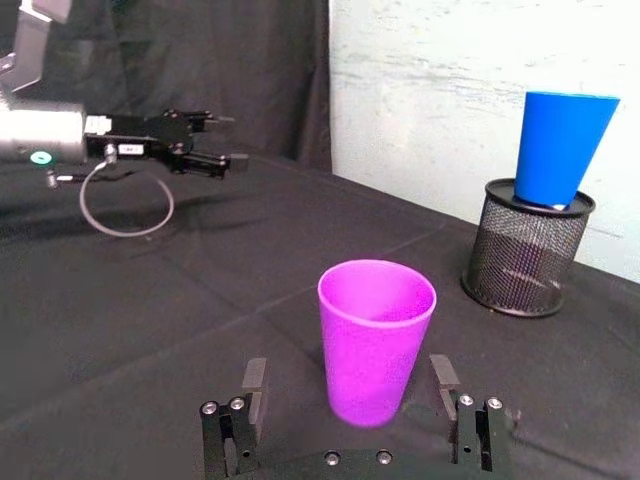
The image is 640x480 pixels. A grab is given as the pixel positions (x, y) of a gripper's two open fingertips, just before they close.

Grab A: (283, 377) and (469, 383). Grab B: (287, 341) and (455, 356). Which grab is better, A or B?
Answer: B

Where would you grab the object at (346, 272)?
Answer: [[298, 319], [446, 342]]

